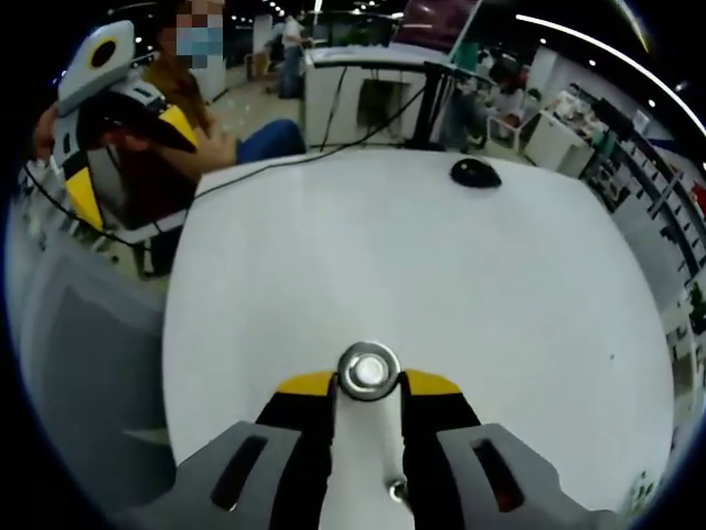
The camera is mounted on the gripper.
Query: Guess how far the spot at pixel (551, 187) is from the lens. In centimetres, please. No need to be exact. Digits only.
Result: 43
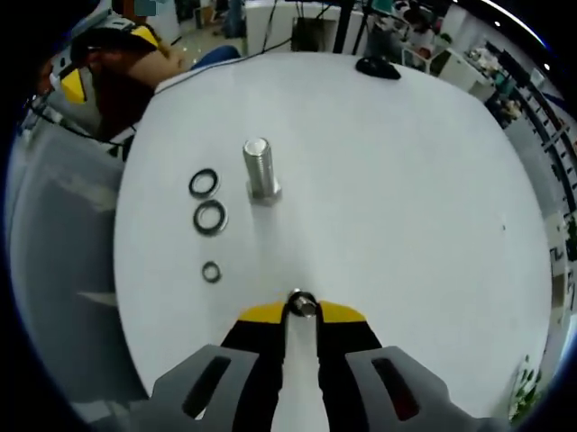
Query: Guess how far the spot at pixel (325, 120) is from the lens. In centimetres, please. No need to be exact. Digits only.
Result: 22
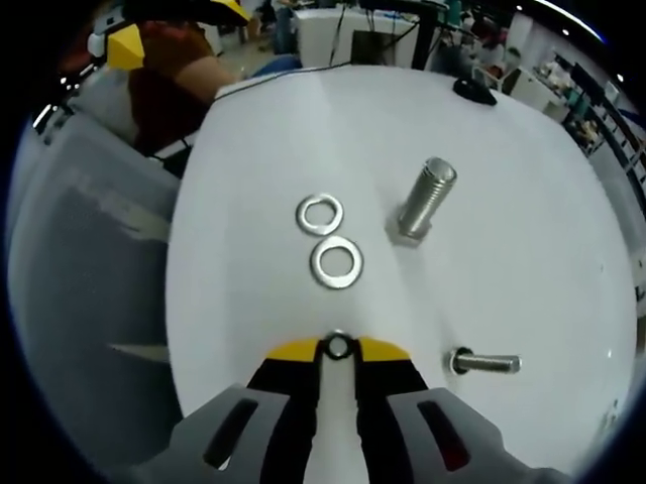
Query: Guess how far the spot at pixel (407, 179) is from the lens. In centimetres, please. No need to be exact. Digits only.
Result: 17
